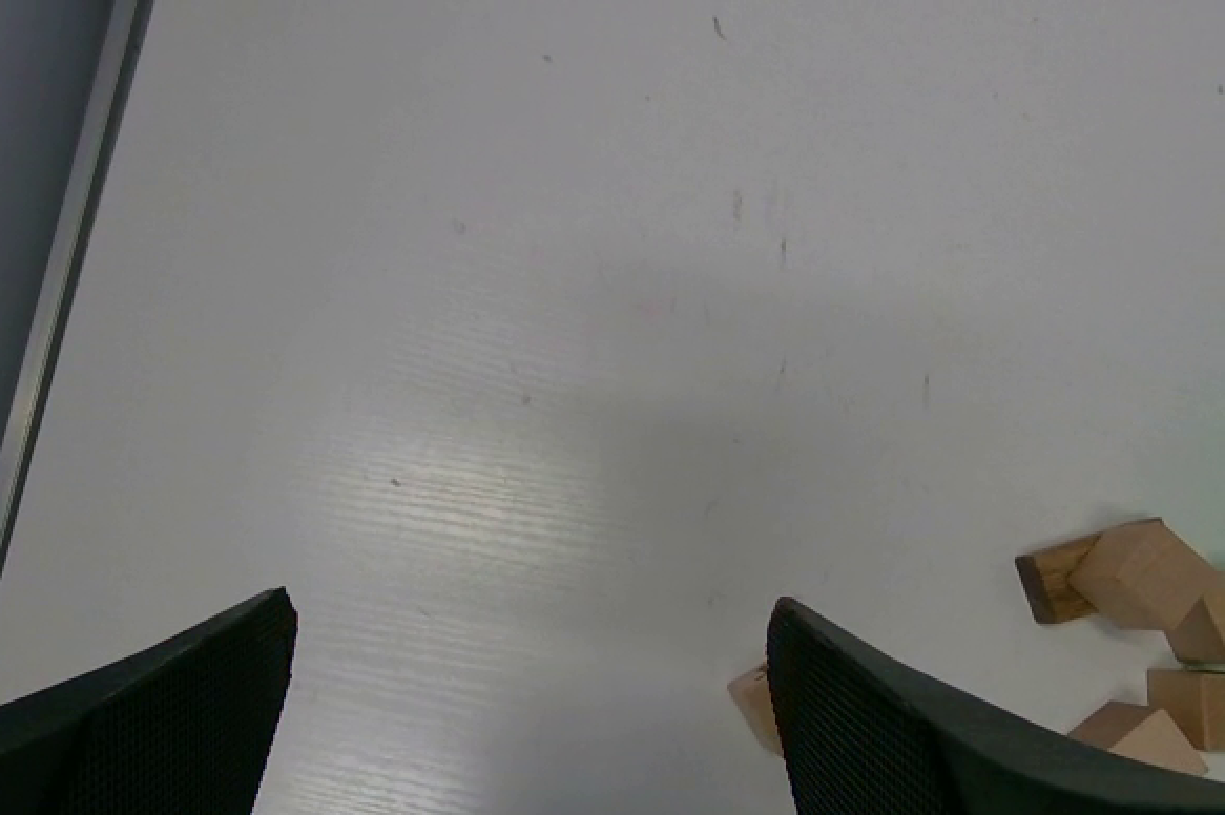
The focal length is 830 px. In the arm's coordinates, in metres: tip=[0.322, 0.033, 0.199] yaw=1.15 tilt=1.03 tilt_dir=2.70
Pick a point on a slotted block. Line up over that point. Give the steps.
Slotted block: pixel (1198, 698)
Spot straight below the gripper: (532, 621)
Gap right in the image ≈ 0.262 m
Gap up in the image ≈ -0.027 m
Image right, in the arm's axes = (cos(yaw), sin(yaw)) = (cos(1.15), sin(1.15)) = (0.408, 0.913)
Image up, in the arm's axes = (-sin(yaw), cos(yaw)) = (-0.913, 0.408)
Move = gap right × image right + gap up × image up = 0.262 × (0.408, 0.913) + (-0.027) × (-0.913, 0.408) = (0.132, 0.228) m
Target = tip + move = (0.322, 0.033) + (0.132, 0.228) = (0.454, 0.261) m
Distance to move = √(0.132² + 0.228²) = 0.263 m
Lined up before moving (within 0.02 m)? 0.263 ≥ 0.02, so no
